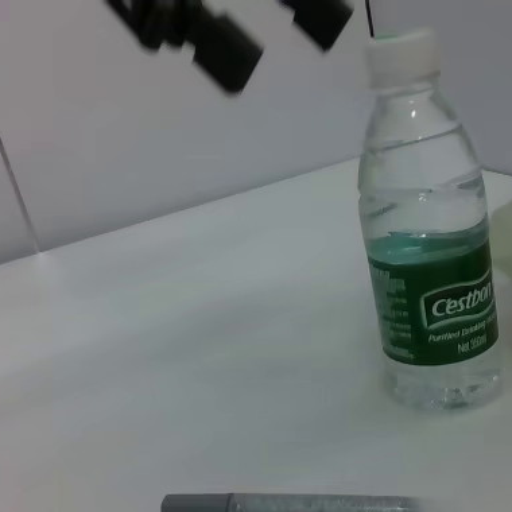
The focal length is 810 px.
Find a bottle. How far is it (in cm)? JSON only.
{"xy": [423, 205], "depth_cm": 37.0}
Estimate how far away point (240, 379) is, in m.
0.50
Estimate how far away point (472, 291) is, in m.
0.39
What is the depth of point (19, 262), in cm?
80.7
